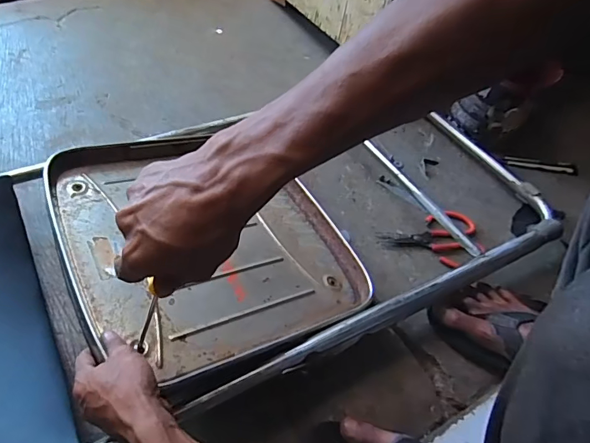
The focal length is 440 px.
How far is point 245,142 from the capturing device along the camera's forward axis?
27.5 cm

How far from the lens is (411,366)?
643 mm

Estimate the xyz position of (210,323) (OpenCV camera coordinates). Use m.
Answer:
(-0.103, 0.121, 0.523)

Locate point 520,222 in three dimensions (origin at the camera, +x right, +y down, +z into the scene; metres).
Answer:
(0.371, -0.002, 0.821)

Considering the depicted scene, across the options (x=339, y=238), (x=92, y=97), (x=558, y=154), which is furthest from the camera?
(x=558, y=154)

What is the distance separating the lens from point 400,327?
2.184 feet

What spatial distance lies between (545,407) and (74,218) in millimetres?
518

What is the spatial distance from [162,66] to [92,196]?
1.455ft

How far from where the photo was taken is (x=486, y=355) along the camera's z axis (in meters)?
0.65

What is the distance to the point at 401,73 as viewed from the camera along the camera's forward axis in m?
0.26

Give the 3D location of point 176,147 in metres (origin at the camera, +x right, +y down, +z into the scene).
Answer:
(-0.196, -0.121, 0.695)

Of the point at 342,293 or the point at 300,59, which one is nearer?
the point at 342,293

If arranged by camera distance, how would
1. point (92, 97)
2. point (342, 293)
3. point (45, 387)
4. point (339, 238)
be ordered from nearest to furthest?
point (45, 387), point (342, 293), point (339, 238), point (92, 97)

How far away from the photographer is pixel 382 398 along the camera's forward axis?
61.1 cm

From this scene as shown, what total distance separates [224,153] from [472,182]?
66.9 centimetres

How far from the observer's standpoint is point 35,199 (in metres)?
0.66

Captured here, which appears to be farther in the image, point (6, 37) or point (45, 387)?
point (6, 37)

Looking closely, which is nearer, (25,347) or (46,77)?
(25,347)

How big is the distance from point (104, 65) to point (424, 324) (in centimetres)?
77.1

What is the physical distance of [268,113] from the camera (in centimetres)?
27.8

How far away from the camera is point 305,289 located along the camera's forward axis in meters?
0.61

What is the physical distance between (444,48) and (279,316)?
0.40m

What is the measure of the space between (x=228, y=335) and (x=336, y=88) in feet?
1.15
